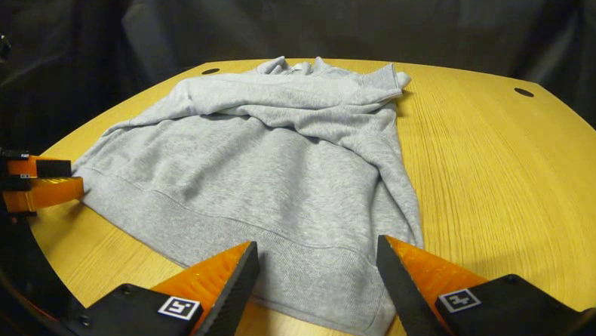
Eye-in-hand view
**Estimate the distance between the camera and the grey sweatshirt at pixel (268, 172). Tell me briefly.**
Looks like 0.234 meters.

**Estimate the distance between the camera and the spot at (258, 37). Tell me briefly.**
Looks like 0.672 meters.

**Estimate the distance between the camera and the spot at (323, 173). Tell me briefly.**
Looks like 0.235 meters.

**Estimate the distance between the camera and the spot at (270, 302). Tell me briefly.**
Looks like 0.133 meters.

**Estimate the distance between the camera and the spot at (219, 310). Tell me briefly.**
Looks like 0.079 meters.

